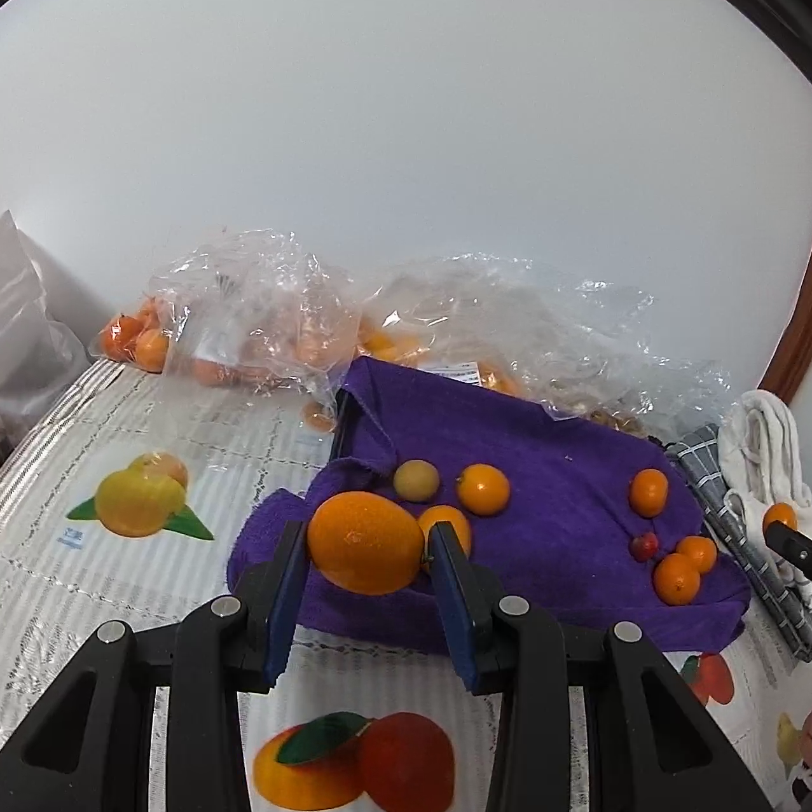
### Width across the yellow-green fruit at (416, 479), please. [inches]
1.1 inches

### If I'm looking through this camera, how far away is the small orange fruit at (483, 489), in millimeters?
231 millimeters

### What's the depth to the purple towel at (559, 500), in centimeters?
27.6 centimeters

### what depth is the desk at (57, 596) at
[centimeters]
13.2 centimeters

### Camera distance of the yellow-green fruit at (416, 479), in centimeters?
22.9 centimeters

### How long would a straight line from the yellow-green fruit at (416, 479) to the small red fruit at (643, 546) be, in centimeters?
18.6 centimeters

